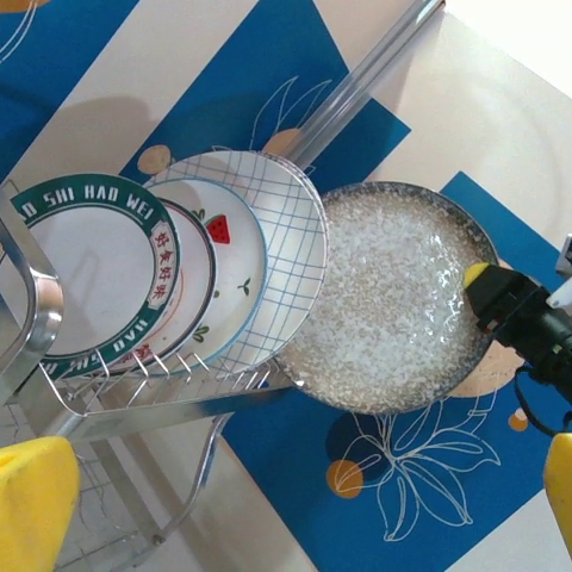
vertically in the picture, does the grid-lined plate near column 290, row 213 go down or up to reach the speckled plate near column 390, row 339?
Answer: down
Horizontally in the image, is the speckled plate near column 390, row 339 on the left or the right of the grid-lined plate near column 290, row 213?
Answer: right
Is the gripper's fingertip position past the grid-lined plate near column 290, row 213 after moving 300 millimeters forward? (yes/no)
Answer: no
